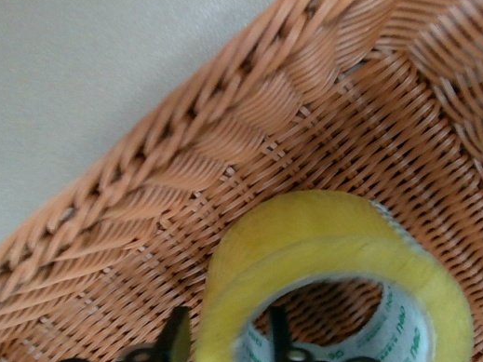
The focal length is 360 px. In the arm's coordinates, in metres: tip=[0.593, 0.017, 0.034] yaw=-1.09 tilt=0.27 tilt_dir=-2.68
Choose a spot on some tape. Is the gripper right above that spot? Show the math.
Tape: at (336, 288)
Spot straight below the gripper: (227, 327)
Offset right in the picture ≈ 0.057 m
Offset up in the picture ≈ -0.004 m
Picture right, in the arm's axes = (cos(yaw), sin(yaw)) = (cos(-1.09), sin(-1.09)) = (0.462, -0.887)
Picture up, in the arm's axes = (-sin(yaw), cos(yaw)) = (0.887, 0.462)
Move = offset right * picture right + offset up * picture up = 0.057 * (0.462, -0.887) + (-0.004) * (0.887, 0.462) = (0.023, -0.052) m
Goal = tip + move = (0.593, 0.017) + (0.023, -0.052) = (0.616, -0.035) m
Distance to move = sqrt(0.023^2 + (-0.052)^2) = 0.057 m
Lined up (within 0.02 m)? 0.057 >= 0.02, so no
